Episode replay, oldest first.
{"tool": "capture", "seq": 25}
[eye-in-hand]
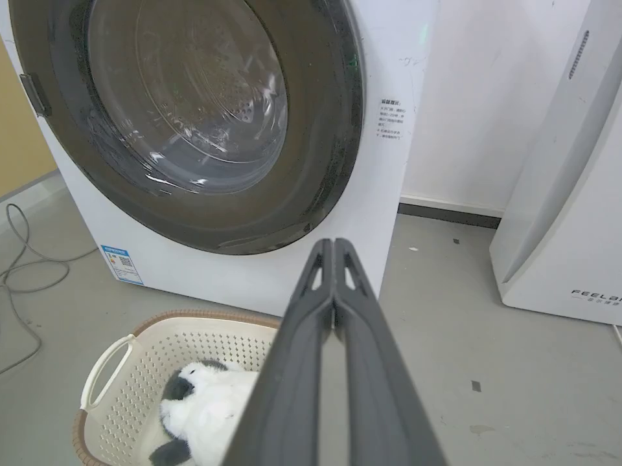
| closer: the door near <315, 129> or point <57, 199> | the door near <315, 129> |
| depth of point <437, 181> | 0.930 m |
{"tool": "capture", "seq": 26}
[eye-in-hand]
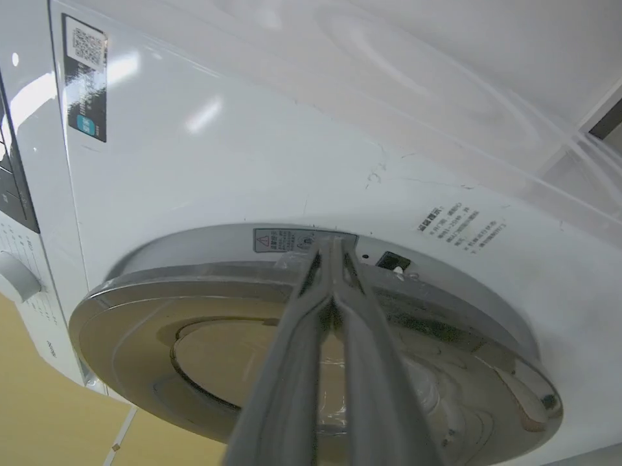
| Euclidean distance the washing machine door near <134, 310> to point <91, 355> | 0.126 m |
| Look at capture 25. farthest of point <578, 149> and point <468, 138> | point <468, 138> |
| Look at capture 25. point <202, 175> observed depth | 0.545 m |
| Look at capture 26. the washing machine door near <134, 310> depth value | 0.230 m |
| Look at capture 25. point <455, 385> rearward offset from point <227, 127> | 0.103 m |
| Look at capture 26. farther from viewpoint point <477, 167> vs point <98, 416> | point <98, 416> |
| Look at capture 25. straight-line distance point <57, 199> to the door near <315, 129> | 1.177 m |
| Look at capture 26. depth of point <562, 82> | 0.555 m |
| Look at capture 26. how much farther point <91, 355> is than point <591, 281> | 0.097 m |
